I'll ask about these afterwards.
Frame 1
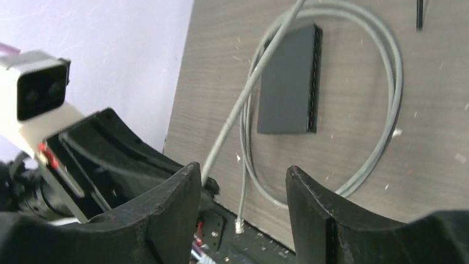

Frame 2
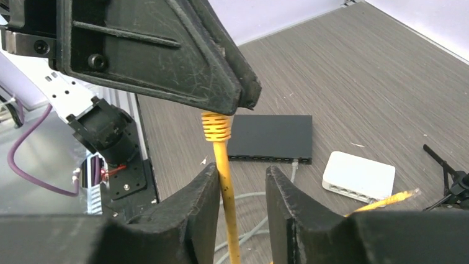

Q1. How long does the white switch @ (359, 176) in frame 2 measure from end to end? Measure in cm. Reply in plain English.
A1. Around 10.4 centimetres, longest side.

